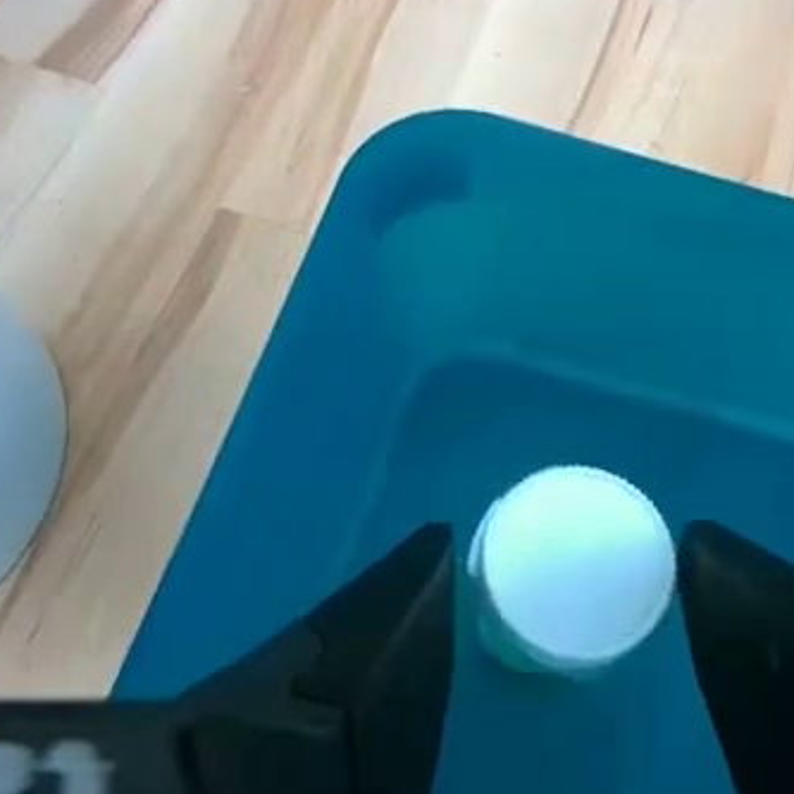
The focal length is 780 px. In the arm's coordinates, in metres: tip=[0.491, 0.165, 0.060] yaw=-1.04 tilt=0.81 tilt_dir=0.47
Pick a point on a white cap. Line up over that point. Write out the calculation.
White cap: pixel (568, 566)
Going straight down, the gripper lands at: (577, 556)
Offset right in the picture ~ -0.002 m
Offset up in the picture ~ -0.003 m
Picture right, in the arm's axes = (cos(yaw), sin(yaw)) = (cos(-1.04), sin(-1.04)) = (0.506, -0.862)
Picture up, in the arm's axes = (-sin(yaw), cos(yaw)) = (0.862, 0.506)
Move = offset right * picture right + offset up * picture up = -0.002 * (0.506, -0.862) + (-0.003) * (0.862, 0.506) = (-0.004, 0.000) m
Target = tip + move = (0.491, 0.165) + (-0.004, 0.000) = (0.487, 0.165) m
Length of the move = sqrt((-0.004)**2 + 0.000**2) = 0.004 m
Lined up before moving (within 0.02 m)? 0.004 < 0.02, so yes
